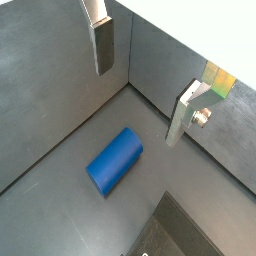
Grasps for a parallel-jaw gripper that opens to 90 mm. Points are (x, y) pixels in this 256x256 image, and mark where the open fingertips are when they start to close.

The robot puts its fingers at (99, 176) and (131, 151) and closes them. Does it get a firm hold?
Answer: No

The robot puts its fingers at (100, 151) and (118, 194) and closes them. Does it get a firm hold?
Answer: Yes

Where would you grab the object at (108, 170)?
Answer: [[103, 143], [128, 188]]

